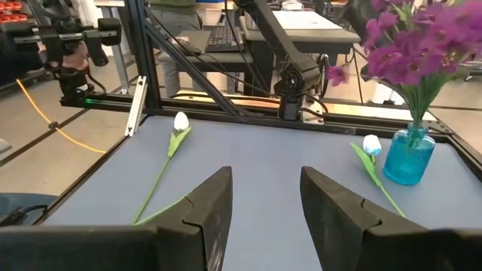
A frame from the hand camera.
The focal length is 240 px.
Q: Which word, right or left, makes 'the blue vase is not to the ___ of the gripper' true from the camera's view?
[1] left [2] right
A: 1
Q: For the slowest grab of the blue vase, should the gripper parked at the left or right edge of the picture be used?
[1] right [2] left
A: 2
